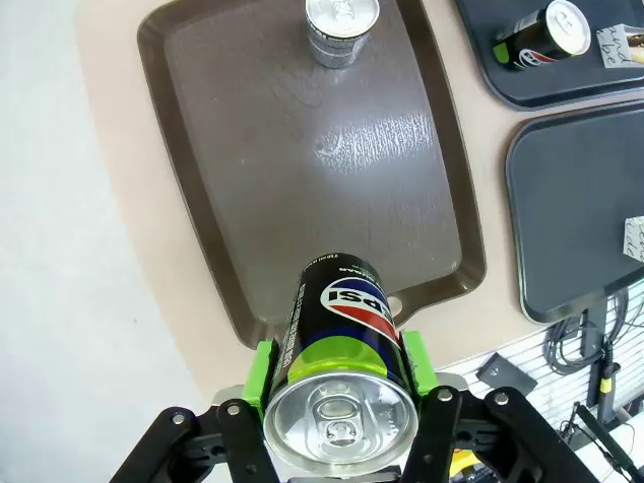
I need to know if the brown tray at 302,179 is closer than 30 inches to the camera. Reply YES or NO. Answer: YES
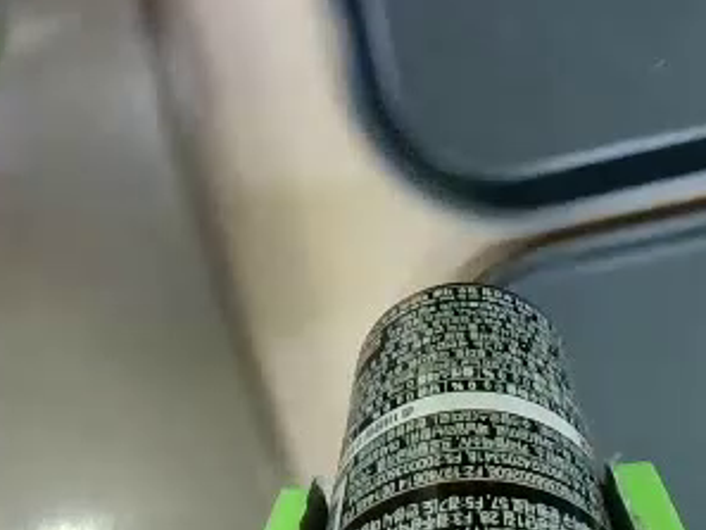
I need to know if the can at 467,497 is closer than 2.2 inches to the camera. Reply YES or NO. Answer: NO
